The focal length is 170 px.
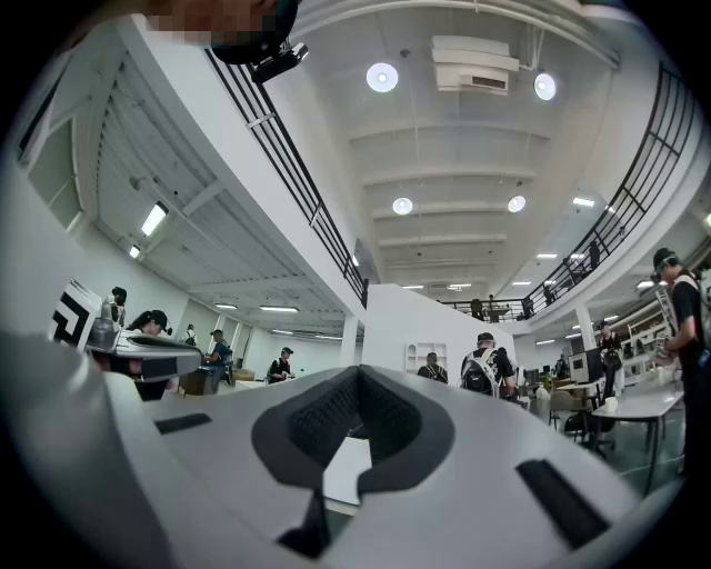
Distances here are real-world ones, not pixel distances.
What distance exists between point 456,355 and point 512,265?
6.23m

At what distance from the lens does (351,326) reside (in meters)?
4.03

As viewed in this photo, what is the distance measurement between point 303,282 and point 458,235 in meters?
6.87

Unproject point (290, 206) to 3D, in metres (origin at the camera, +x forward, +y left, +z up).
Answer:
(1.873, 0.825, 0.955)

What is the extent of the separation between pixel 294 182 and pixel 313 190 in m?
0.55

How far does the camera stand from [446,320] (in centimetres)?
429.3

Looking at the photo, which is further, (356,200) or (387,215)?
(387,215)

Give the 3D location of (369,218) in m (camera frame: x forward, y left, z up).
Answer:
(6.082, -0.440, 2.474)

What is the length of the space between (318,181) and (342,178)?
95.2cm

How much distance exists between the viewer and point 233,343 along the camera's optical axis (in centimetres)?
630.3

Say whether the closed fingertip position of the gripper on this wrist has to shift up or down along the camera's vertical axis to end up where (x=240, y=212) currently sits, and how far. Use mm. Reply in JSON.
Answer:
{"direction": "up", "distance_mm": 990}

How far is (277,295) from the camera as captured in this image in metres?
4.11

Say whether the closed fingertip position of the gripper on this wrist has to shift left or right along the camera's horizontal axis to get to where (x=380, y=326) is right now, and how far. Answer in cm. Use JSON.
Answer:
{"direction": "right", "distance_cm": 67.1}

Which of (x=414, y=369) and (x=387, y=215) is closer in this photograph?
(x=414, y=369)

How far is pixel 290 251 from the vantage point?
2.01 metres

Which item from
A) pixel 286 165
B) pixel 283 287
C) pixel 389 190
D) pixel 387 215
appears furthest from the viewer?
pixel 387 215

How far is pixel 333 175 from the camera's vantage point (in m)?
3.75

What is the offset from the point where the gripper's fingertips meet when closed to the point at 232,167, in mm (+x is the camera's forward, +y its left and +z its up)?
(962, 1065, 1055)

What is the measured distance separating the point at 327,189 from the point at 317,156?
774mm

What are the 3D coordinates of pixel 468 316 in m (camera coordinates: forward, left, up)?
(4.204, -3.122, -0.914)

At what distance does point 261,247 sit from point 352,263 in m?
2.53

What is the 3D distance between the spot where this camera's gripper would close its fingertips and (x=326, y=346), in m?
7.76

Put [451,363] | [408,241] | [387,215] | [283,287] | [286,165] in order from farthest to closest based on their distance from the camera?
[408,241], [387,215], [451,363], [283,287], [286,165]

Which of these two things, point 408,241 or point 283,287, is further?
point 408,241

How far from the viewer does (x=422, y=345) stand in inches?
160.73

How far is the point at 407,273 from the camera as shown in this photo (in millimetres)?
9546

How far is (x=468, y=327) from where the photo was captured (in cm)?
405.9
